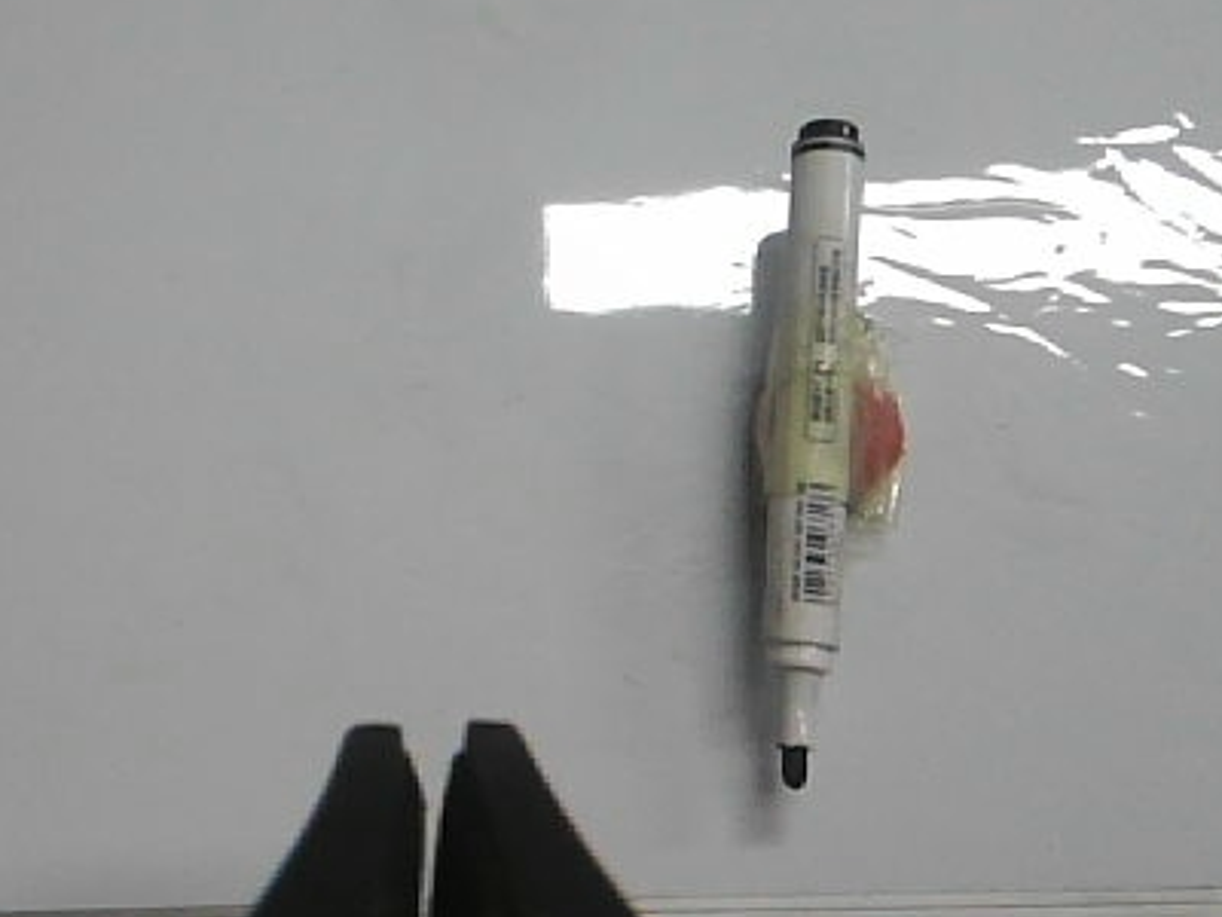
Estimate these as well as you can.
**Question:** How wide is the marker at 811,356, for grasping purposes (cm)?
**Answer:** 1.8 centimeters

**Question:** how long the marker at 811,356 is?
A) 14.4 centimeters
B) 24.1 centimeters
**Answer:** A

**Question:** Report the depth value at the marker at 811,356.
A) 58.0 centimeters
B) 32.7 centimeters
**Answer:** B

